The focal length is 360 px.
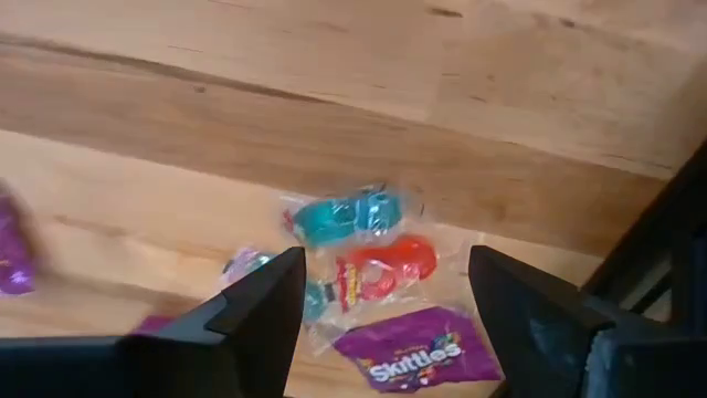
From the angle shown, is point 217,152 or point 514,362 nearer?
point 514,362

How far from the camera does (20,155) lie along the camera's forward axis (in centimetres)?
15.0

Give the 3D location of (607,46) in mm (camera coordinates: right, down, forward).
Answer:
(77, -48, 111)

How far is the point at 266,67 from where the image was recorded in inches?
4.80

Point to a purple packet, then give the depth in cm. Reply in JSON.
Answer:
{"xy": [408, 353], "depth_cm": 20.8}

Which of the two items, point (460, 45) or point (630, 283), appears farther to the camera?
point (630, 283)

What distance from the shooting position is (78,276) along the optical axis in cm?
19.3

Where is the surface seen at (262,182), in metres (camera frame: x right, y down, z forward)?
(-0.041, -0.007, 0.150)

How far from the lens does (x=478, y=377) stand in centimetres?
21.9

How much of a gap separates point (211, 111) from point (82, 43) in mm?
46

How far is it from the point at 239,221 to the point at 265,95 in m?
0.063

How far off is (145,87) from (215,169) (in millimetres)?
39

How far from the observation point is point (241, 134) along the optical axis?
0.137m

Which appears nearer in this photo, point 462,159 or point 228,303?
point 228,303

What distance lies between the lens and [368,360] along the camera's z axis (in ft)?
0.710

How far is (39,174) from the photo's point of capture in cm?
15.5

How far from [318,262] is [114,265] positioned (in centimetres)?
11.0

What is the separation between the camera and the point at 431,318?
19.2 centimetres
